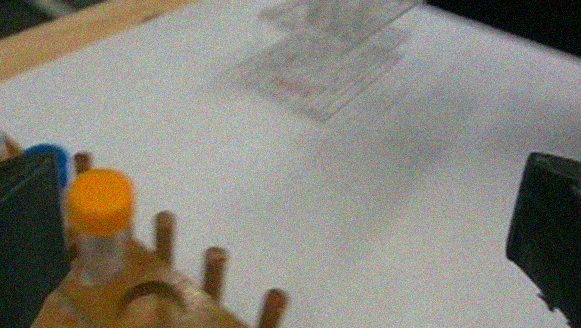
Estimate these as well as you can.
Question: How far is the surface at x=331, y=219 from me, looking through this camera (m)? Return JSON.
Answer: {"result_m": 0.320}

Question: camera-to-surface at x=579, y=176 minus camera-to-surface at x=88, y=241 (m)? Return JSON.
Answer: {"result_m": -0.068}

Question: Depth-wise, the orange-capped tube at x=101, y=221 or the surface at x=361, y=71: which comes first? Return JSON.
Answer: {"result": "orange-capped tube at x=101, y=221"}

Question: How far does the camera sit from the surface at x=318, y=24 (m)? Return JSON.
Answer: {"result_m": 0.372}

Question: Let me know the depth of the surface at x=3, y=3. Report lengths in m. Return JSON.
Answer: {"result_m": 1.643}

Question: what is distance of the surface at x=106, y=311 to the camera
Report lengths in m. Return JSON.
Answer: {"result_m": 0.156}

